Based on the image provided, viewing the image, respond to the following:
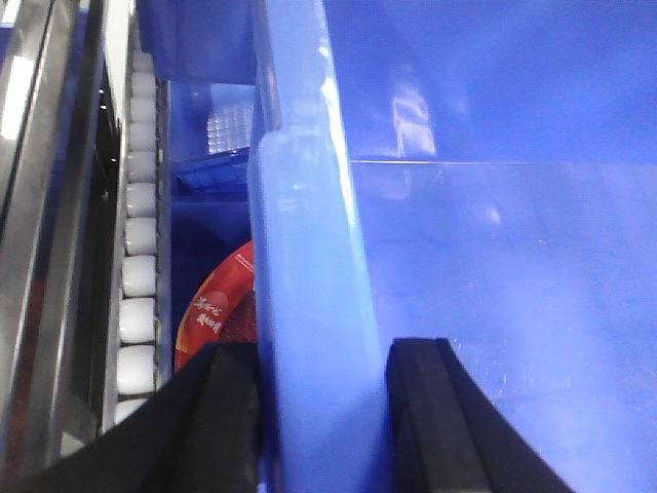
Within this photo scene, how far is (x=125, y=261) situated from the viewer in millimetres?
396

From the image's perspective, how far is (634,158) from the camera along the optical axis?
353 mm

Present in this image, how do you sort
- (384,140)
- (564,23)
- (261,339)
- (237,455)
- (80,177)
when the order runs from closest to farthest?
(237,455) → (261,339) → (564,23) → (384,140) → (80,177)

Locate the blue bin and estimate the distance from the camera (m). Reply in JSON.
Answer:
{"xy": [309, 307], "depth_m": 0.095}

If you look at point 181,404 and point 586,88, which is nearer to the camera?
point 181,404

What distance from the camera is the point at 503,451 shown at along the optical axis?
0.072m

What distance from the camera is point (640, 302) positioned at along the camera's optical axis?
1.048 ft

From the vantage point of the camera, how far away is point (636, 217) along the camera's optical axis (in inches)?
13.59

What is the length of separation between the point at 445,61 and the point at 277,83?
17.8 centimetres

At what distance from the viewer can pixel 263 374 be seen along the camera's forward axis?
0.094 m

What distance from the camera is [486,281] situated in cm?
31.1

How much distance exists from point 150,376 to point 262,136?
0.943 feet

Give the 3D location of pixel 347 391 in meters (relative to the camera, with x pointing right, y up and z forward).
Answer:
(0.005, -0.029, 0.089)

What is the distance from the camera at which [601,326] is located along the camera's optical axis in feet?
1.016

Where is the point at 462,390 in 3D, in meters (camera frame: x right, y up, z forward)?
(0.024, -0.028, 0.085)

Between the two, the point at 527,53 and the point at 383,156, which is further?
the point at 383,156

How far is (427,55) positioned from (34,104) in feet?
1.052

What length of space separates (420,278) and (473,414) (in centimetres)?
22.6
